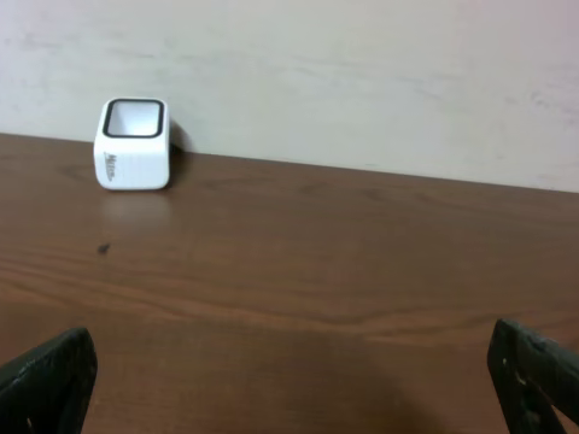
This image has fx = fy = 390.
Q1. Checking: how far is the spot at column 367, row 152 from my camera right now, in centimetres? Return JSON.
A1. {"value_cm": 59.4}

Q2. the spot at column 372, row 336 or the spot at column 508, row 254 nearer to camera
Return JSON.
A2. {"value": "spot at column 372, row 336"}

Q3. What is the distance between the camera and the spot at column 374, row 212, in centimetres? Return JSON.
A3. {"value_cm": 50.7}

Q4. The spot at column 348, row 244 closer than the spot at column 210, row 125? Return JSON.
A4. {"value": true}

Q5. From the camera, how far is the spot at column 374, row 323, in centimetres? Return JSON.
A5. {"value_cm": 34.0}

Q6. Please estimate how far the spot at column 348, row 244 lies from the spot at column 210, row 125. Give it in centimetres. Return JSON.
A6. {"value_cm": 28.7}

